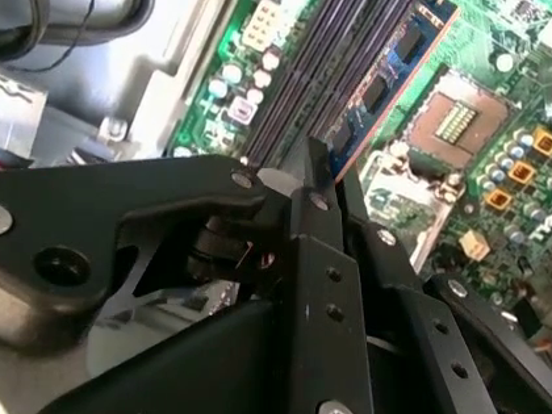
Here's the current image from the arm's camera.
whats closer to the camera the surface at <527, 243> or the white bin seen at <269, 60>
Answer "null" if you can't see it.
null
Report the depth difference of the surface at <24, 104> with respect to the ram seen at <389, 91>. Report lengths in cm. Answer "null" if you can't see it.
6.8 cm.
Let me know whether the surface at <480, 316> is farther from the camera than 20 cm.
No.
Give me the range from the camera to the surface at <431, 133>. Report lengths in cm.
25.0 cm.
